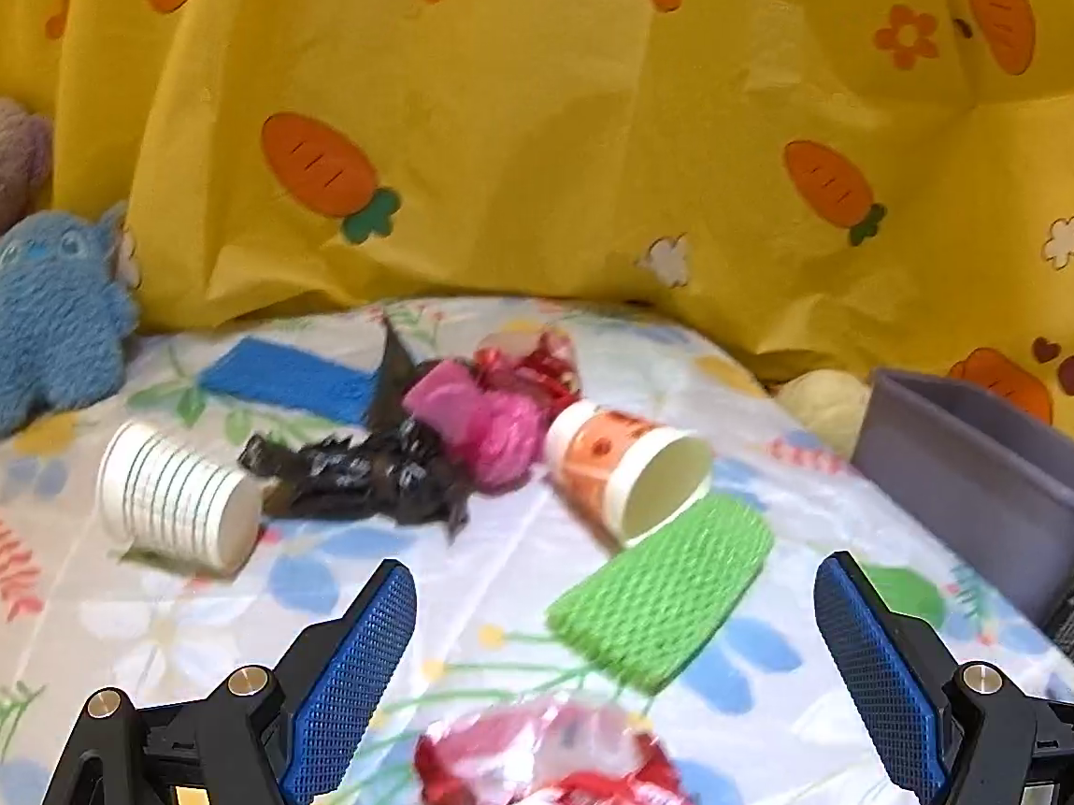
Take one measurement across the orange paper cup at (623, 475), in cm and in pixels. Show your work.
Physical span ≈ 6.5 cm
Opposite edges: (605, 534), (641, 418)
Span in the image = √((641 − 605)² + (534 − 418)²) = 121 px
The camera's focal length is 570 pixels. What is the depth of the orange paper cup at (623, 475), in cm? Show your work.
Depth = focal length × physical span ÷ span in the image = 570 × 6.5 ÷ 121 = 30.6 cm
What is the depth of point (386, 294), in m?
0.534
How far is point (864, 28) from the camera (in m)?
0.485
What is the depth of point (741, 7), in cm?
48.7
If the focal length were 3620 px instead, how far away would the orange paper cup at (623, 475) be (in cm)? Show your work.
Depth = focal length × physical span ÷ span in the image = 3620 × 6.5 ÷ 121 = 194.5 cm
